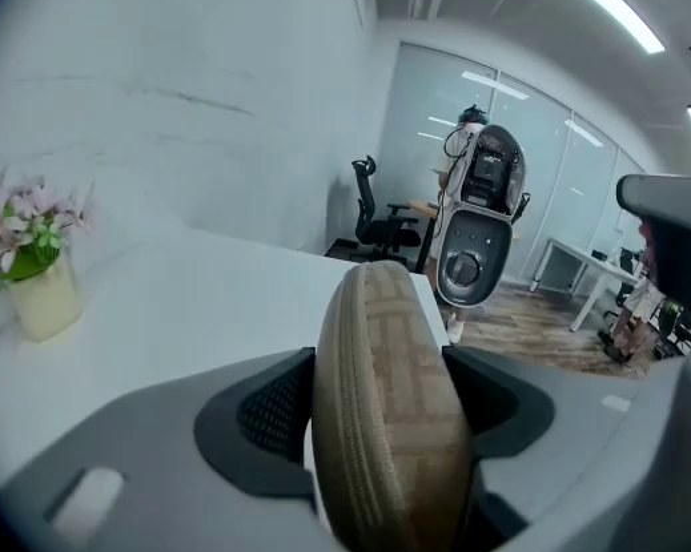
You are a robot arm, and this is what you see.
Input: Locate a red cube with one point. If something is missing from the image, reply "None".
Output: None
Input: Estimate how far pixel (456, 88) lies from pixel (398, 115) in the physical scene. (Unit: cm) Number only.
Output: 67
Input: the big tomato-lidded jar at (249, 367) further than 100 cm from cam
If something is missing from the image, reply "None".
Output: None
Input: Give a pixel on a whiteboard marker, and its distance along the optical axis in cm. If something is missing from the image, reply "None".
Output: None
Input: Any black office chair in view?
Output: Yes.
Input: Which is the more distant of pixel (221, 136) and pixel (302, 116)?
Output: pixel (302, 116)
